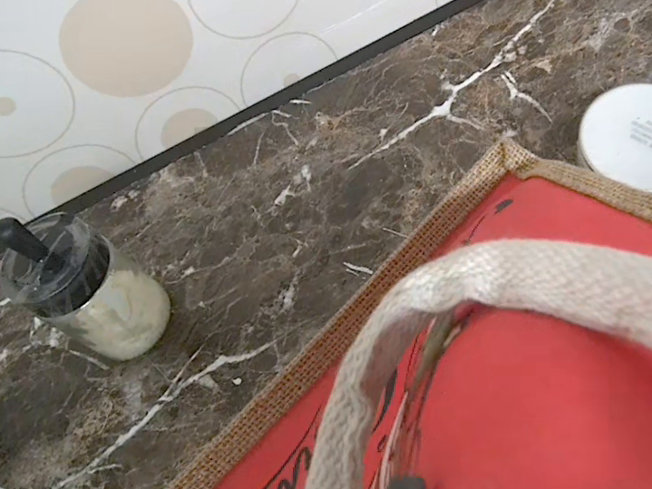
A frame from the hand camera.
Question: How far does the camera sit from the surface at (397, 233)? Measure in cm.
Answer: ~49.7 cm

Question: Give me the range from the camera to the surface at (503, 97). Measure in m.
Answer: ~0.526 m

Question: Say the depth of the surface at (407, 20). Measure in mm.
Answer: ~621 mm

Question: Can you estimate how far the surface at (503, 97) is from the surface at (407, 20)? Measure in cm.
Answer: ~15.5 cm

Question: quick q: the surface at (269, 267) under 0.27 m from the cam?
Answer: No

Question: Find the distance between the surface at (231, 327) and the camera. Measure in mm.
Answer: ~507 mm

